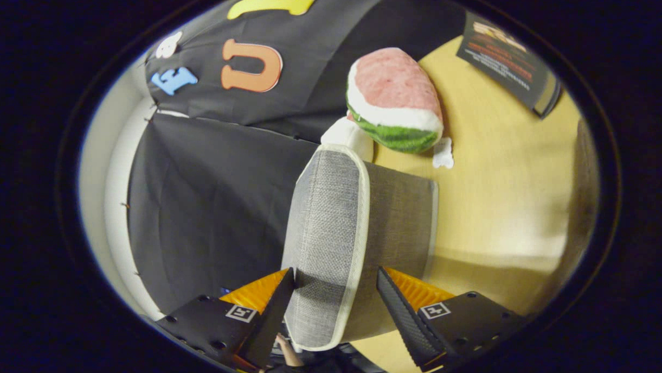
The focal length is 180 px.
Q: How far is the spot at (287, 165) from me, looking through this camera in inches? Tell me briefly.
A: About 37.1 inches.
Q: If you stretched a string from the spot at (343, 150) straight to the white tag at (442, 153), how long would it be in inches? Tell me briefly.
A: Estimated: 7.5 inches.
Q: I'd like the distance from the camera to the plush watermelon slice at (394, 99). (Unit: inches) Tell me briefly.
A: Roughly 8.1 inches.
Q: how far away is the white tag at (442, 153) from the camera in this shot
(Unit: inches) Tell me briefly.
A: 9.3 inches or so.
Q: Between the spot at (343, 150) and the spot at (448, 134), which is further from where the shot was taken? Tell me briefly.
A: I think the spot at (448, 134).
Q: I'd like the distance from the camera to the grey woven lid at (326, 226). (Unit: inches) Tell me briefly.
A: That's 5.4 inches.
